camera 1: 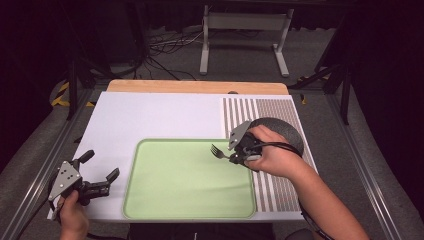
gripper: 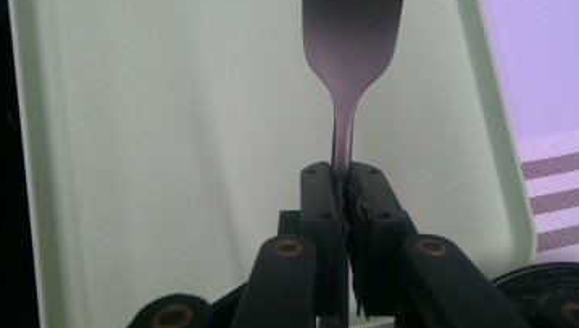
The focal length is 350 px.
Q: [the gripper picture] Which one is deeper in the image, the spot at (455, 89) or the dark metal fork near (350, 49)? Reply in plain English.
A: It's the spot at (455, 89).
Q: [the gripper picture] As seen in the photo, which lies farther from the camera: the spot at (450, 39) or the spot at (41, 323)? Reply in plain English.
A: The farther one is the spot at (450, 39).
